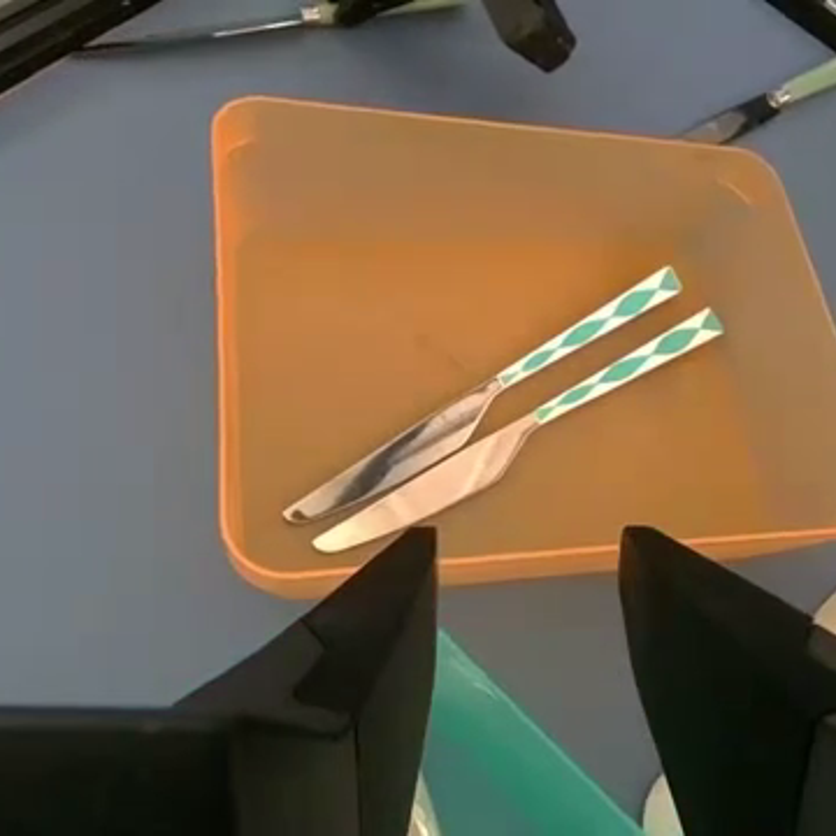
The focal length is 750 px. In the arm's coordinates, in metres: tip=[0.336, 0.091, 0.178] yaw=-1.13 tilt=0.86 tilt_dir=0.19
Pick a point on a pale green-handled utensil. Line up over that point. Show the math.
Pale green-handled utensil: pixel (474, 467)
Where the gripper would land: (342, 708)
Offset right in the picture ≈ 0.047 m
Offset up in the picture ≈ 0.095 m
Picture right, in the arm's axes = (cos(yaw), sin(yaw)) = (cos(-1.13), sin(-1.13)) = (0.427, -0.904)
Picture up, in the arm's axes = (-sin(yaw), cos(yaw)) = (0.904, 0.427)
Move = offset right × picture right + offset up × picture up = 0.047 × (0.427, -0.904) + 0.095 × (0.904, 0.427) = (0.106, -0.002) m
Goal = tip + move = (0.336, 0.091) + (0.106, -0.002) = (0.442, 0.089) m
Distance to move = √(0.106² + (-0.002)²) = 0.106 m
Already lined up (within 0.02 m)? 0.106 ≥ 0.02, so no
